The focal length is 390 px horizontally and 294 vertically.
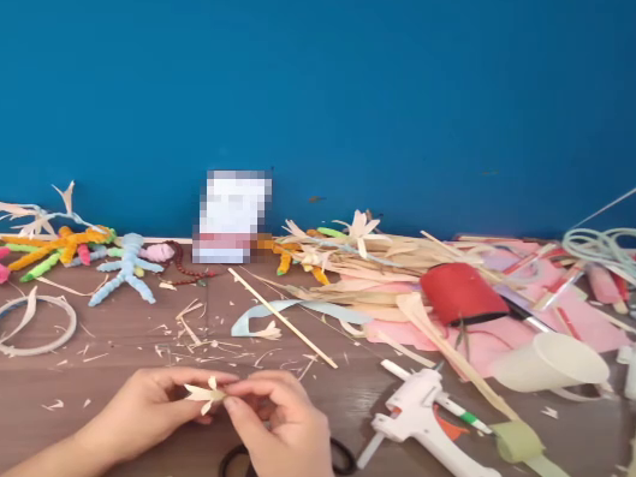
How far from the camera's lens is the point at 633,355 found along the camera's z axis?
62.5 cm

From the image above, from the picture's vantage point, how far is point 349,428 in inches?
14.96

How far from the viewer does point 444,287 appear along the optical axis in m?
0.531

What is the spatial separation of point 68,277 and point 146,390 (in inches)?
8.80

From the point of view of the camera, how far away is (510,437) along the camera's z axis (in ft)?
1.404

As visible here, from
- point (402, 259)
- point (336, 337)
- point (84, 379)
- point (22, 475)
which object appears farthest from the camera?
point (402, 259)

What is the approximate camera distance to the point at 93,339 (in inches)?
13.31

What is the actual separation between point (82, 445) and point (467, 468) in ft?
1.082

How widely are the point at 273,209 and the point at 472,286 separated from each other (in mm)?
260

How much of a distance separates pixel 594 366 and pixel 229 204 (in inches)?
17.08

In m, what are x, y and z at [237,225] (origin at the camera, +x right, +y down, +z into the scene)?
(-0.095, -0.022, 0.466)

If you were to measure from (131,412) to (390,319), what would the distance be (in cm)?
34.4

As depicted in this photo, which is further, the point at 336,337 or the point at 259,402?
the point at 336,337

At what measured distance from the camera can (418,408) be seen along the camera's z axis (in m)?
0.399

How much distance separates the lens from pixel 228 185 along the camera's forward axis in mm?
466

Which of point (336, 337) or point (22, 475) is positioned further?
point (336, 337)

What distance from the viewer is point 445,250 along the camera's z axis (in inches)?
24.58

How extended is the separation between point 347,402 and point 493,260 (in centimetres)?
40.1

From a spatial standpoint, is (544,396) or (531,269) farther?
(531,269)

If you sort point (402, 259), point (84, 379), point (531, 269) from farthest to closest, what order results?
point (531, 269) > point (402, 259) > point (84, 379)

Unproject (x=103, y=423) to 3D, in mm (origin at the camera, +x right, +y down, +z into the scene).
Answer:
(-147, 177, 234)

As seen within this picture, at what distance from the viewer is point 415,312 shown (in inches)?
20.71

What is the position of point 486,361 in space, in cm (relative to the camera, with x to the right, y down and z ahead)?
(18.9, 19.7, 53.1)
